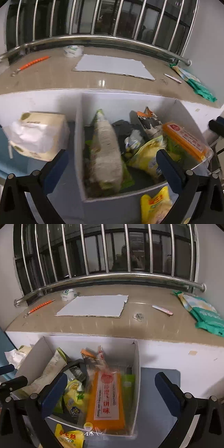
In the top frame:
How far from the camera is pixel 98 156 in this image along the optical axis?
0.176 meters

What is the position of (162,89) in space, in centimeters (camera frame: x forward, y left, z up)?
(30.4, -16.0, 7.2)

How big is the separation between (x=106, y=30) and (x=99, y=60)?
321 mm

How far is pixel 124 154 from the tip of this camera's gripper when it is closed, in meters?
0.114

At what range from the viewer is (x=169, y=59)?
0.729 metres

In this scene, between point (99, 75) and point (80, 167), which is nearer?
point (80, 167)

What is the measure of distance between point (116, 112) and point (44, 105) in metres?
0.194

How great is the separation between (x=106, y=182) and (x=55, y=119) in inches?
6.40

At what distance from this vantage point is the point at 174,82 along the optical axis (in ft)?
1.269

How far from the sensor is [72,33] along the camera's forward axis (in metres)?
0.453

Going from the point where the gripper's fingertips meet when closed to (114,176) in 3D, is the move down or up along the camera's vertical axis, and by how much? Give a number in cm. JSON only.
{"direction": "down", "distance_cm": 5.6}

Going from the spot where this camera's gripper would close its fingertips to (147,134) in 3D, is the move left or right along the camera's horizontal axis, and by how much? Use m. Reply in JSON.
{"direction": "right", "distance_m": 0.079}

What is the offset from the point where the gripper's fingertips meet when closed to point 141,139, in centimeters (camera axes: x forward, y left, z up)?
(10.0, -6.7, -1.7)

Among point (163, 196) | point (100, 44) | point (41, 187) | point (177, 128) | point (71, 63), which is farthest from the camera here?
point (100, 44)

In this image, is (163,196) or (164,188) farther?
(164,188)

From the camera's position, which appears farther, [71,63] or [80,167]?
[71,63]

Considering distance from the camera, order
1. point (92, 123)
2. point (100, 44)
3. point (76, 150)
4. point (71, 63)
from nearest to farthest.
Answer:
point (76, 150) → point (92, 123) → point (71, 63) → point (100, 44)

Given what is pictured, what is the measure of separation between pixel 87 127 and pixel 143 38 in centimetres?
63.3

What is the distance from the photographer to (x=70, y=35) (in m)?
0.446

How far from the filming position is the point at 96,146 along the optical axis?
19.2cm

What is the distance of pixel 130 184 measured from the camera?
0.629 feet

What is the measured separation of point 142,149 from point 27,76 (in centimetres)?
40.7

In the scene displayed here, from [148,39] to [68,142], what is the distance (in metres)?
0.713

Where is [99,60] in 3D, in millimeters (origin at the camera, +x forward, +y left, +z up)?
(386, 48, 205)

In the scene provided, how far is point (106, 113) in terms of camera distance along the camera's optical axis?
271 millimetres

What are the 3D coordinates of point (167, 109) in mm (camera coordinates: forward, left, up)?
(299, -172, 11)

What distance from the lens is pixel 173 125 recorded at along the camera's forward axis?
0.233 meters
